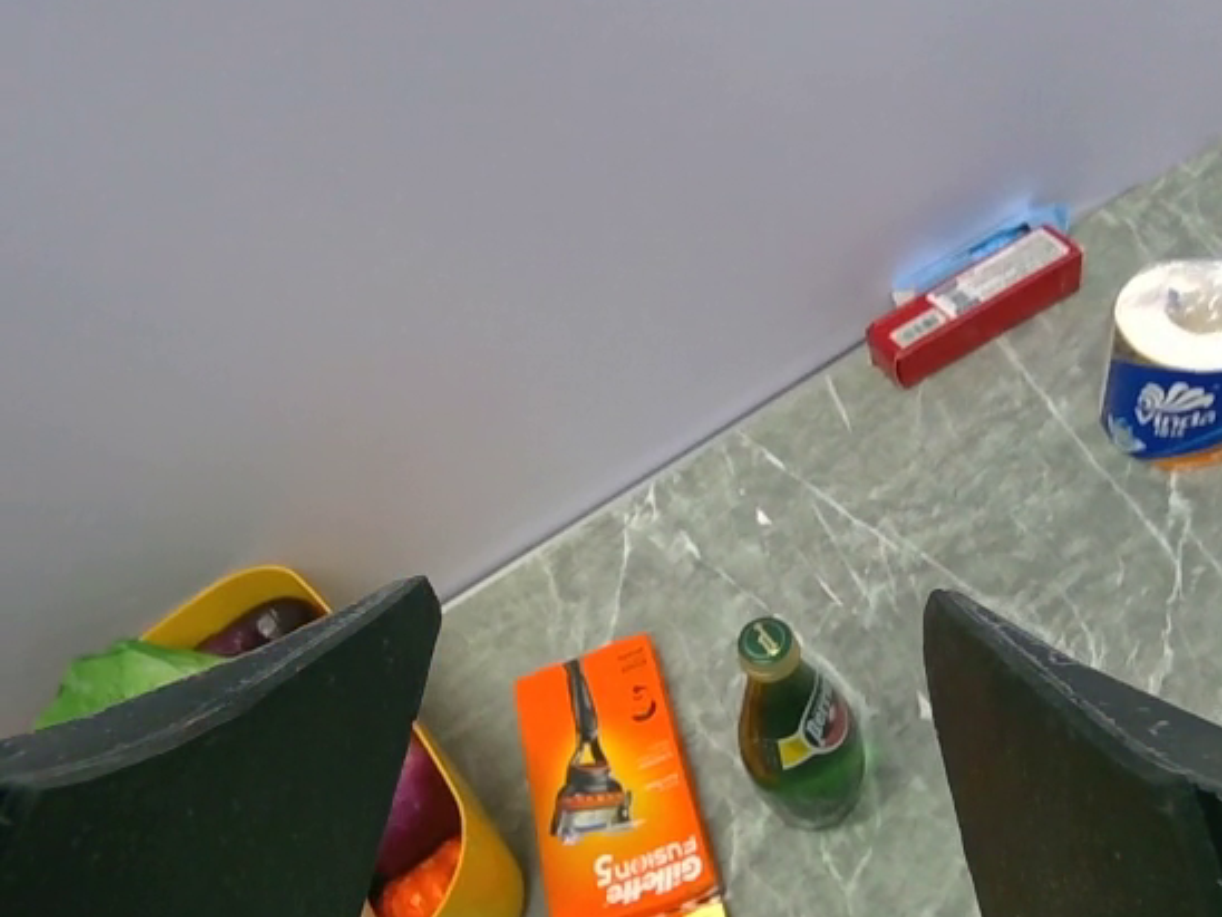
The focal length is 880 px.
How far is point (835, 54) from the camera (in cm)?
57.4
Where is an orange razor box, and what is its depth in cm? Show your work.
Pixel: (627, 860)
Opposite edges: (537, 832), (692, 790)
Span in pixels = sqrt((692 - 537)^2 + (832 - 790)^2) = 161 px
Physical span ≈ 10.0 cm
Distance = focal length * physical span / span in pixels = 880 * 10.0 / 161 = 54.7 cm
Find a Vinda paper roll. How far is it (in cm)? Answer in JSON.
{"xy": [1200, 324], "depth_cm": 56.3}
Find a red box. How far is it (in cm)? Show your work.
Pixel: (993, 295)
Opposite edges: (874, 363), (1078, 247)
Span in pixels = sqrt((1078 - 874)^2 + (363 - 247)^2) = 235 px
Physical span ≈ 19.3 cm
Distance = focal length * physical span / span in pixels = 880 * 19.3 / 235 = 72.3 cm
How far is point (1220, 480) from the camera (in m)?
0.607
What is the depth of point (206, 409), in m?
0.514
